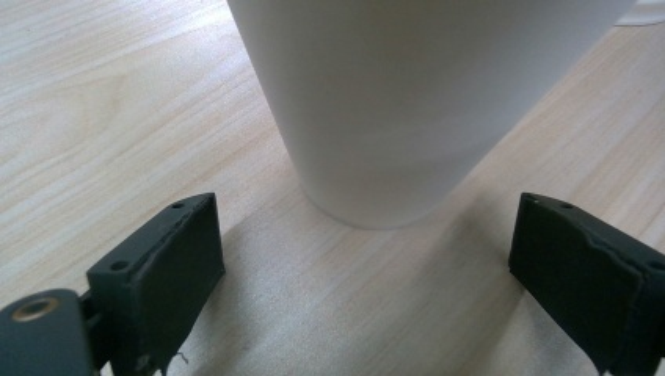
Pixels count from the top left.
What's the range from the camera to the point at (661, 220)?
Answer:
Around 10.9 centimeters
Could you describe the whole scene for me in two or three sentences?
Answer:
A smooth, whitish-grey object that narrows toward its base stands on a light surface with a wood-grain pattern. Two black gripper fingers reach in from the lower left and lower right, with the object between and beyond them. A bit of another pale object is visible at the top right corner.
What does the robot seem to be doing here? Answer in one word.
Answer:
Grasping
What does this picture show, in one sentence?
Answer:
It shows a close-up of a plain, pale, tapered object on a light wood-grain surface, with a black gripper finger on either side of the view.
I'm trying to figure out how much farther back the point at (154, 193) is than the spot at pixel (377, 101). Any idea?
Answer:
Around 6.3 centimeters
